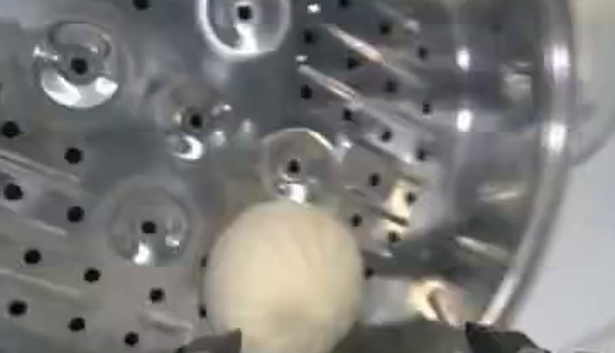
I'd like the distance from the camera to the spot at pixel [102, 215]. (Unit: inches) 9.3 inches.
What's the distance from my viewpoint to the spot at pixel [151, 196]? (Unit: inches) 9.6 inches.
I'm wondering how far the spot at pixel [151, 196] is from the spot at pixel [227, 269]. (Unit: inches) 1.8 inches.
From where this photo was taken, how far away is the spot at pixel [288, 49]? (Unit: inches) 10.1 inches.
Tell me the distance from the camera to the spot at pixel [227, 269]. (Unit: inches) 9.2 inches.
